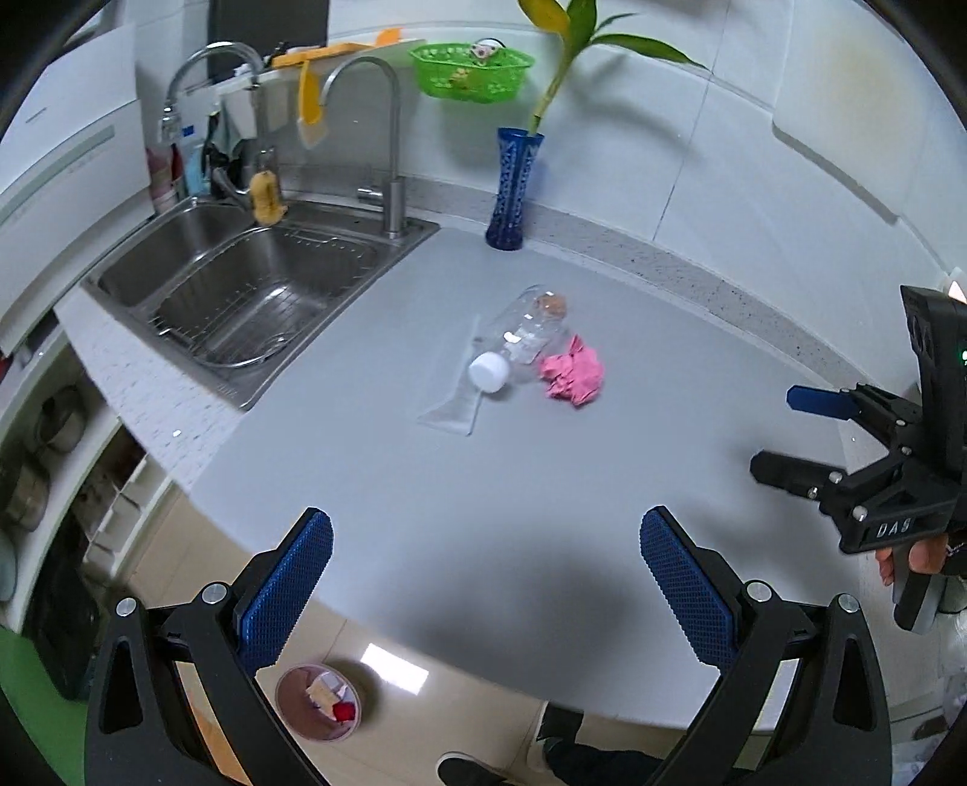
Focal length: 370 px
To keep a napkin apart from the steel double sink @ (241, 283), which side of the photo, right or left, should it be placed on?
right

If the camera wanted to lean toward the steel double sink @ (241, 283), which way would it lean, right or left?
left

